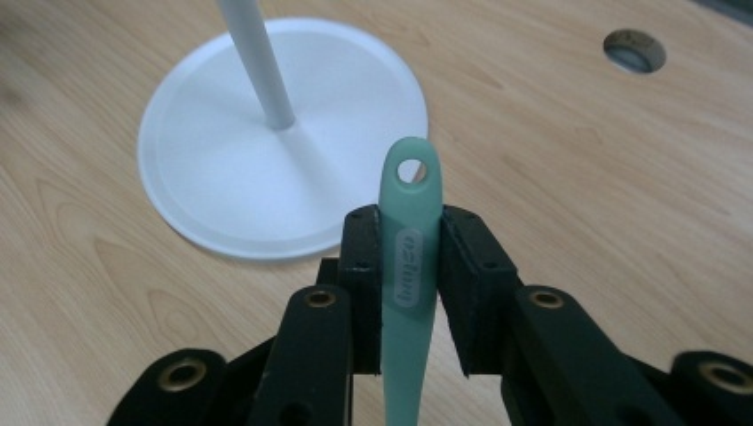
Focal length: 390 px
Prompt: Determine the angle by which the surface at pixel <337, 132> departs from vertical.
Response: ~89°.

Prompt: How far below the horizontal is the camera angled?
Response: ~67°.

